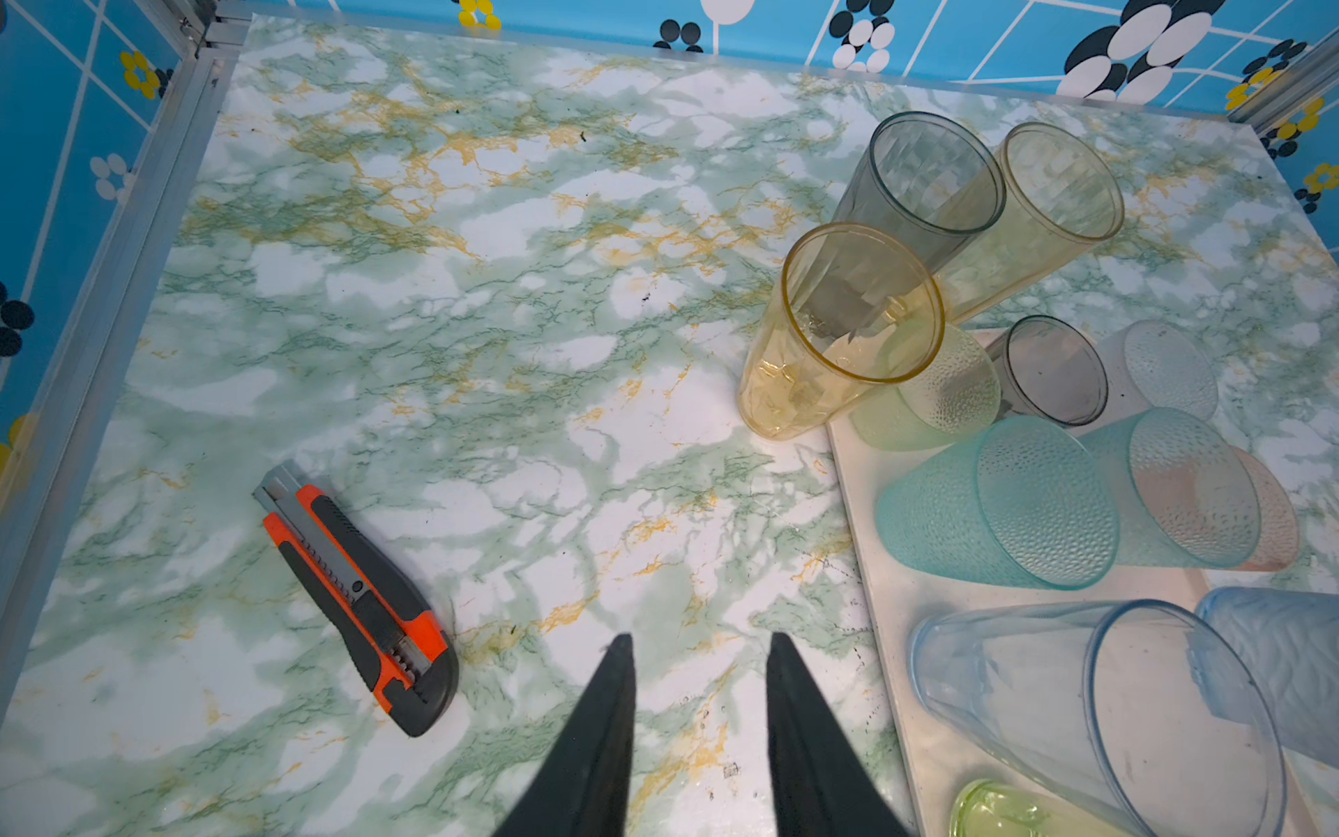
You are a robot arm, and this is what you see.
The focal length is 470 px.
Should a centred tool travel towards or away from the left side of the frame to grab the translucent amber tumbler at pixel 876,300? Away from
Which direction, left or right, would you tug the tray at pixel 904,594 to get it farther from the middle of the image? Right
